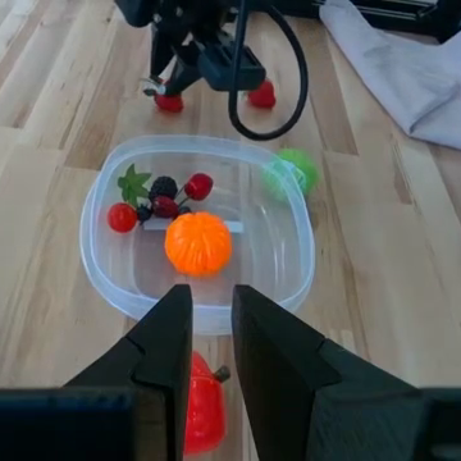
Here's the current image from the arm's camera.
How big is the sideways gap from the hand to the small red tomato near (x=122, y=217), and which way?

Roughly 6.0 centimeters to the left for the small red tomato near (x=122, y=217).

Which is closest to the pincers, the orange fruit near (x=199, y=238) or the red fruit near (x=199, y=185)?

The orange fruit — that one's closer.

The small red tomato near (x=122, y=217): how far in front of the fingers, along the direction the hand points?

Looks like 23.0 centimeters.

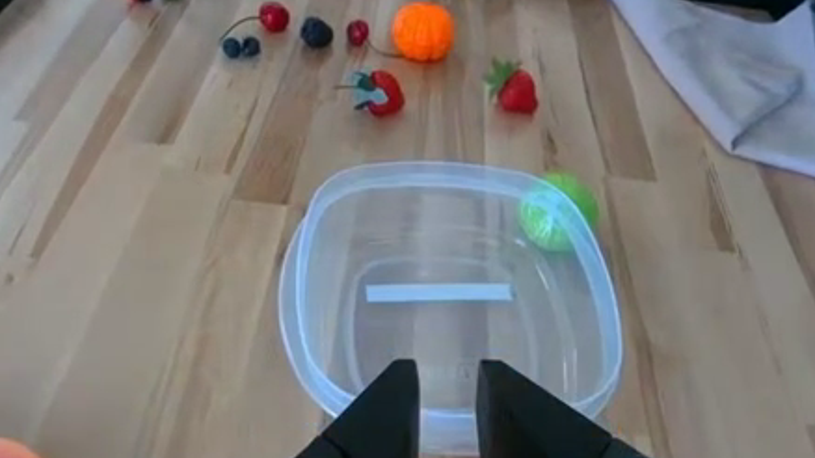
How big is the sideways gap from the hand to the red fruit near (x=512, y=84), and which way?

Roughly 7.3 centimeters to the right for the red fruit near (x=512, y=84).

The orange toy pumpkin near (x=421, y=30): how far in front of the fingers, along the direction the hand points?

Looks like 43.6 centimeters.

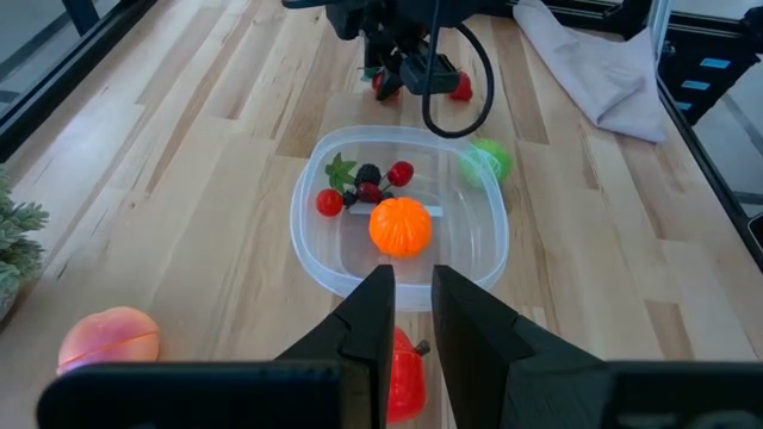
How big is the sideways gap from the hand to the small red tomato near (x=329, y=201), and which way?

Roughly 6.0 centimeters to the left for the small red tomato near (x=329, y=201).

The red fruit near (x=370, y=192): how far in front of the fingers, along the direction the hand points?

Looks like 24.5 centimeters.

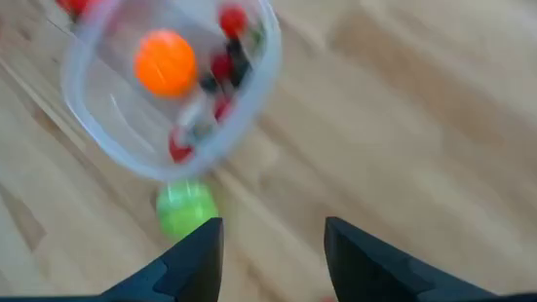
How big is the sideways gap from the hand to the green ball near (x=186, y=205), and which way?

Roughly 5.7 centimeters to the left for the green ball near (x=186, y=205).

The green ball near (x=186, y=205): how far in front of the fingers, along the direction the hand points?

Looks like 12.1 centimeters.

